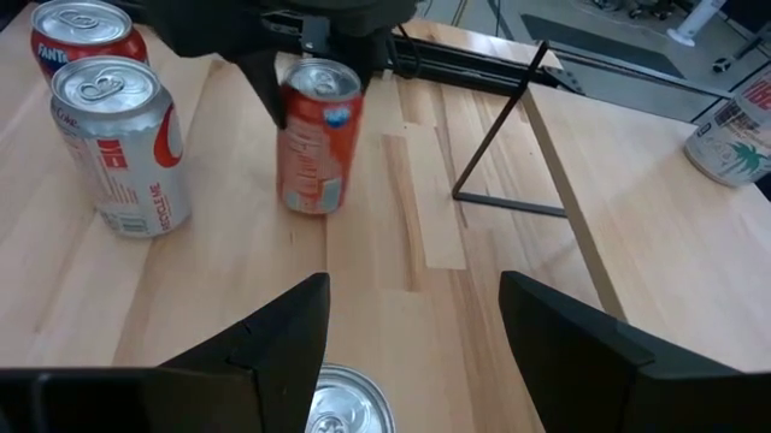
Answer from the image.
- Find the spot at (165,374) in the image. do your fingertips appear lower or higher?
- The fingertips are higher in the image.
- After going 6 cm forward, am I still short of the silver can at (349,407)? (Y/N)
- N
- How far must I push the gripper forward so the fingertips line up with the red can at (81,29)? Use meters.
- Still 0.181 m.
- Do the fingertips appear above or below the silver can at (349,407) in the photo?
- In the photo, the fingertips are above the silver can at (349,407).
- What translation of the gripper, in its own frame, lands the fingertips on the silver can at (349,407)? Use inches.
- Go 1.0 in to the left, 2.9 in down and 1.1 in forward.
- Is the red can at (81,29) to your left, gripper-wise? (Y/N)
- Y
